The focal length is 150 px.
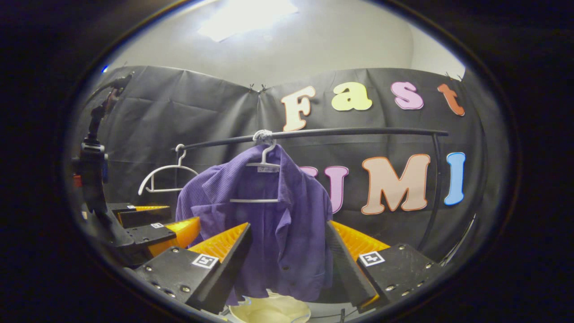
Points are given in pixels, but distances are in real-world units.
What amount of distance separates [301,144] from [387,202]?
582 millimetres

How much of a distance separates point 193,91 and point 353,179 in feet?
3.86

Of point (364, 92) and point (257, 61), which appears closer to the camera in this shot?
point (364, 92)

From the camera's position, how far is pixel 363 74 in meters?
0.66

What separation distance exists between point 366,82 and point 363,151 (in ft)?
1.72

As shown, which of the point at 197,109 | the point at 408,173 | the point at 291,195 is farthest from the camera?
the point at 197,109

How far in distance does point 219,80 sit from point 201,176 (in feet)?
3.56

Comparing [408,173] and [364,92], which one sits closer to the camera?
[408,173]

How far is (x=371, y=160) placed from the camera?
566 mm

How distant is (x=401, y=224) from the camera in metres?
0.45

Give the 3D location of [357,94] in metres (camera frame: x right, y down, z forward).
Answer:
(0.406, -0.468, 0.669)

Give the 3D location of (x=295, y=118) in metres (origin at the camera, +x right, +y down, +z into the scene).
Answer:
(0.049, -0.343, 0.876)

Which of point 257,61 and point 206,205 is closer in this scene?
point 206,205

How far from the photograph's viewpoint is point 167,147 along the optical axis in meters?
0.59

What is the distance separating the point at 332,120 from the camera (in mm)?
736

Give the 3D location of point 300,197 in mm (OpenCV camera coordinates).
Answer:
(28, 84, 319)

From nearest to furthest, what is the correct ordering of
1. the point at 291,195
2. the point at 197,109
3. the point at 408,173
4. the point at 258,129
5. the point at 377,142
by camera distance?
the point at 291,195 → the point at 408,173 → the point at 377,142 → the point at 197,109 → the point at 258,129

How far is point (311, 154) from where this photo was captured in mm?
769

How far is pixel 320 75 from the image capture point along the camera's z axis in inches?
33.24

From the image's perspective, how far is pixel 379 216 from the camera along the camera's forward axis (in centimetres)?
52.1

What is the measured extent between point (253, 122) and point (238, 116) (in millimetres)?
139

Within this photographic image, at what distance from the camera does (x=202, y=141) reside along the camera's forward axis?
2.408ft

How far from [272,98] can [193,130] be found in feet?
2.26
